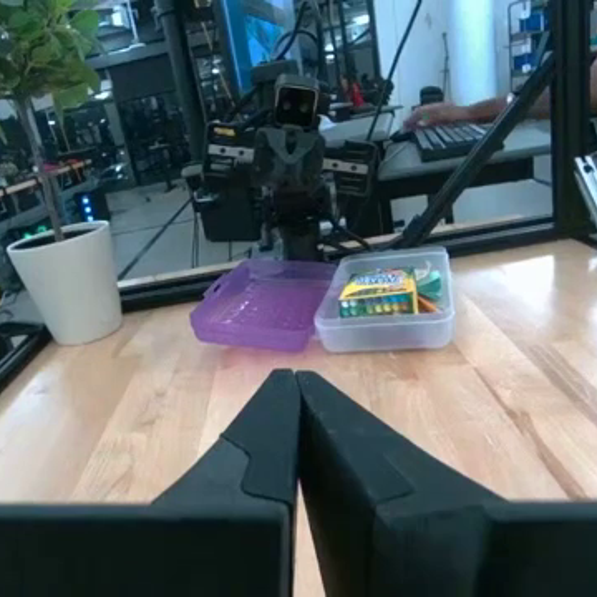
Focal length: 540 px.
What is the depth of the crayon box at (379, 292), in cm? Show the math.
True span ≈ 7.5 cm
Edges: (341, 295), (417, 290)
Span in the image = sqrt((417 - 341)^2 + (295 - 290)^2) = 76 px
Depth = focal length * true span / span in the image = 540 * 7.5 / 76 = 53.3 cm
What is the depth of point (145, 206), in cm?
490.4
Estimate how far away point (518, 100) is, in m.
0.690
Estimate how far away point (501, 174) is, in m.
1.049
